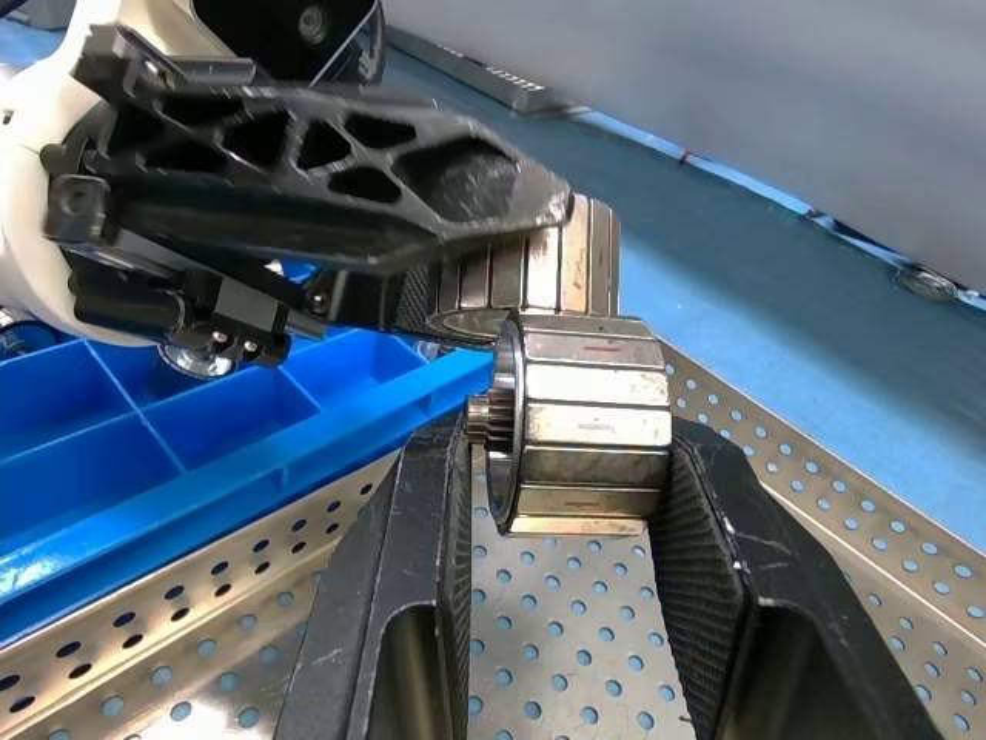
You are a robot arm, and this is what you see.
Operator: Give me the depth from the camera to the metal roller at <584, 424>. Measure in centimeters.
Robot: It's about 8.2 cm away.
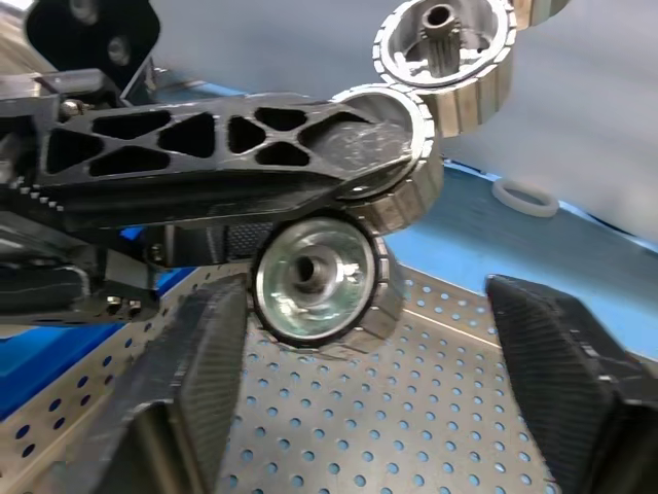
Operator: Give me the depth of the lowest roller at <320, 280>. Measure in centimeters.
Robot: It's about 10.1 cm away.
